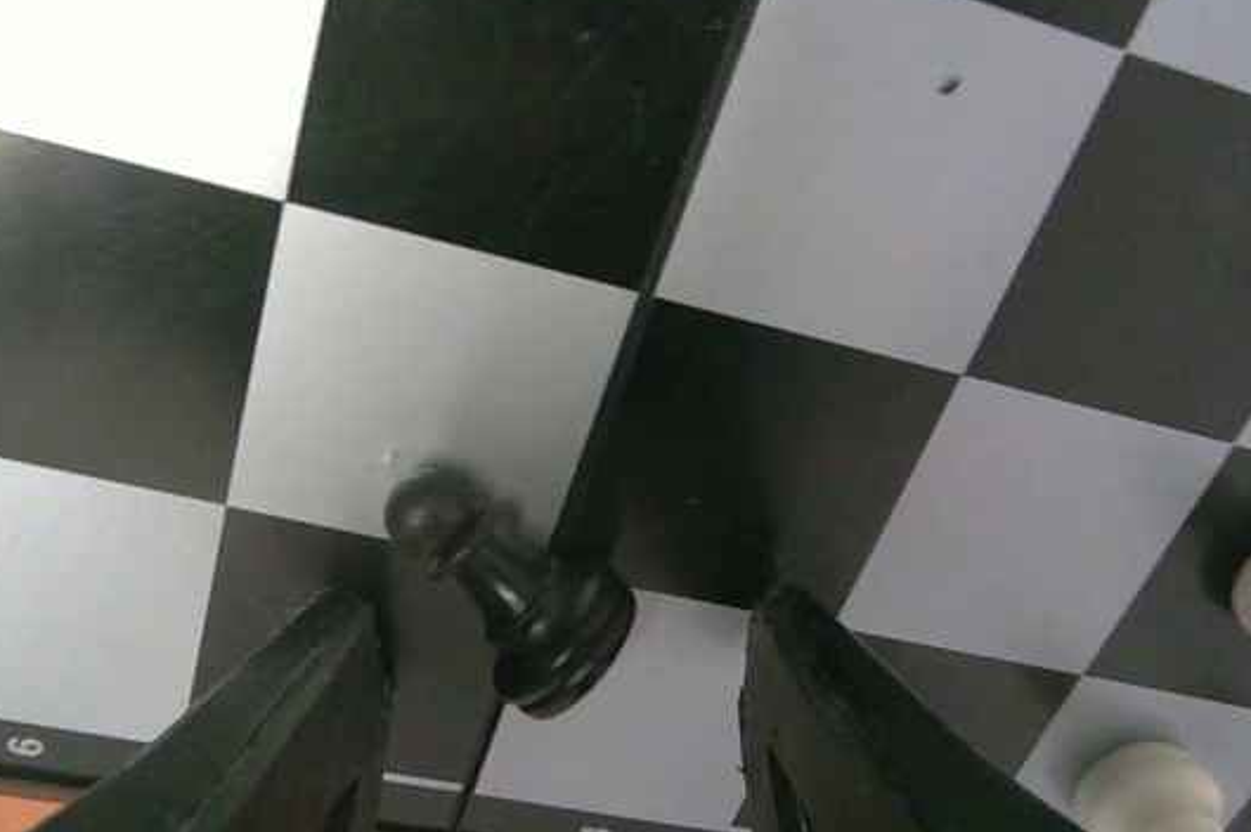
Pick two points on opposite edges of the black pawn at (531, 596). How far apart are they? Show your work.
Physical span ≈ 2.4 cm
Edges: (443, 468), (593, 684)
Span in pixels = √((593 − 443)² + (684 − 468)²) = 263 px
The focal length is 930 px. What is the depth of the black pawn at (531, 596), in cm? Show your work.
Depth = focal length × physical span / span in pixels = 930 × 2.4 / 263 = 8.5 cm
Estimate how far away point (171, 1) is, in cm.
7.1
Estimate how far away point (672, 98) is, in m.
0.076
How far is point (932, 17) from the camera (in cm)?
7.5
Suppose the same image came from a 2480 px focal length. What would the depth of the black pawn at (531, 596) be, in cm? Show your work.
Depth = focal length × physical span / span in pixels = 2480 × 2.4 / 263 = 22.6 cm
